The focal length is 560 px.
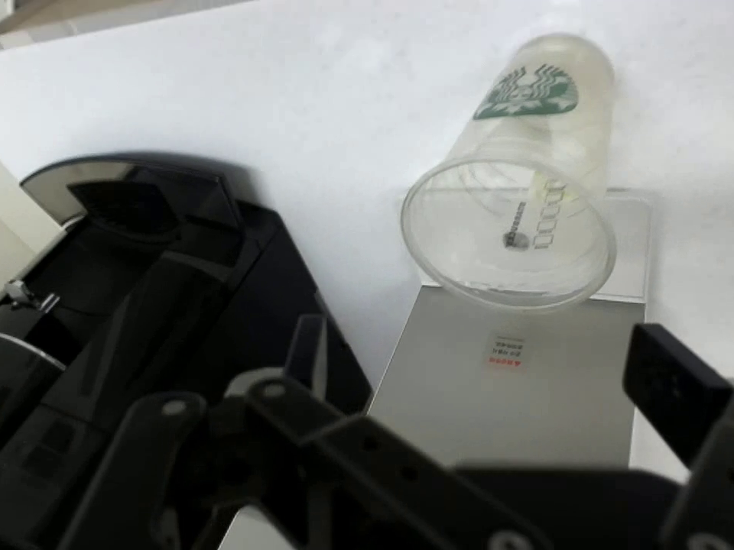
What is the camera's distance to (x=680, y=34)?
0.956 ft

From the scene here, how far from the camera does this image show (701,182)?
34.6 centimetres

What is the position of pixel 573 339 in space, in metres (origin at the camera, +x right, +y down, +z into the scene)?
(0.150, 0.047, 0.405)

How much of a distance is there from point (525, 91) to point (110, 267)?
1.423 feet

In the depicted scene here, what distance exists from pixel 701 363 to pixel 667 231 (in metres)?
0.29

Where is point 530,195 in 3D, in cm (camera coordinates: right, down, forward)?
(11.3, -5.5, 38.8)

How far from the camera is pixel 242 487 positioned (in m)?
0.12

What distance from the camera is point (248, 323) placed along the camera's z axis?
0.50 meters

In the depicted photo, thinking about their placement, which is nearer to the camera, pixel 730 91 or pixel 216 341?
pixel 730 91

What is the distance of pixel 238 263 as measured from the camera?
1.636 feet

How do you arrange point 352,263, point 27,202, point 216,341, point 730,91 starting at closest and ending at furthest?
point 730,91
point 216,341
point 352,263
point 27,202

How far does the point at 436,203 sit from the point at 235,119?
17.9 centimetres

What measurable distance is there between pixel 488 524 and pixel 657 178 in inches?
13.53

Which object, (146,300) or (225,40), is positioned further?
(146,300)

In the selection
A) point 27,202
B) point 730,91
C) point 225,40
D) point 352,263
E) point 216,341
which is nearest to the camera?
point 730,91

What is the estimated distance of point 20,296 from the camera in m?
0.47

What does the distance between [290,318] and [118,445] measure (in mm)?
465

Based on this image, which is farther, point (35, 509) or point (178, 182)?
point (178, 182)

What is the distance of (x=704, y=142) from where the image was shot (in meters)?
0.33

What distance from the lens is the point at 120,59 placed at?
456 millimetres

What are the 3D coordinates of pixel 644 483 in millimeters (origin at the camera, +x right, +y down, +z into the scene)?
(46, 34, 92)

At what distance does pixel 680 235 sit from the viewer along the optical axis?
1.246 ft

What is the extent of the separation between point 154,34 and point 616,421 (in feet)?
1.40
